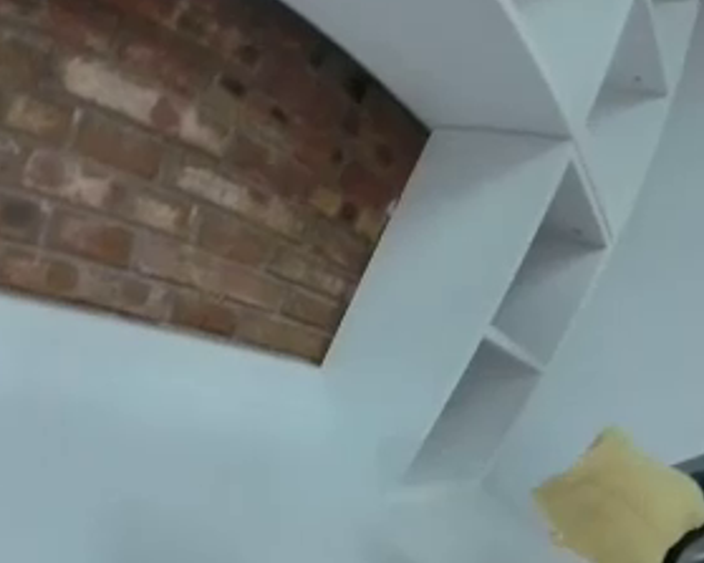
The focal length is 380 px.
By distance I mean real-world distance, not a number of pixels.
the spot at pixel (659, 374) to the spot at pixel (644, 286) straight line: 21.7 centimeters
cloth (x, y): (639, 528)
